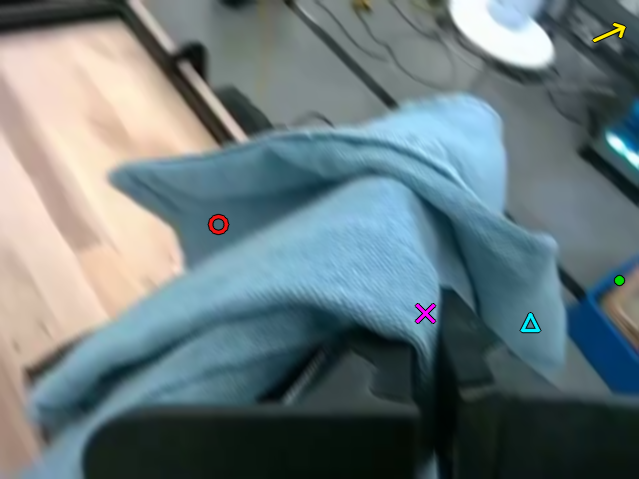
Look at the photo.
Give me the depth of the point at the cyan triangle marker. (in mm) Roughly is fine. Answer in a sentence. Looking through the camera, the point at the cyan triangle marker is about 115 mm away.
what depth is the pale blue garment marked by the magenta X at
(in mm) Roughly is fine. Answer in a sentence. The z-distance from the camera to the pale blue garment marked by the magenta X is 83 mm.
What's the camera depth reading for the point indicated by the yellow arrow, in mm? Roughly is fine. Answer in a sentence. The picture puts the point indicated by the yellow arrow at a depth of 2073 mm.
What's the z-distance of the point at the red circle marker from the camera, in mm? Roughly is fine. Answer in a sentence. Looking through the camera, the point at the red circle marker is about 150 mm away.
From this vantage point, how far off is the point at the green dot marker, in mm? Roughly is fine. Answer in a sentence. The range from the camera to the point at the green dot marker is 1664 mm.
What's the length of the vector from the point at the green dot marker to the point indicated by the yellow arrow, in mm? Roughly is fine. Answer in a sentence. The real-world distance between the point at the green dot marker and the point indicated by the yellow arrow is approximately 1365 mm.
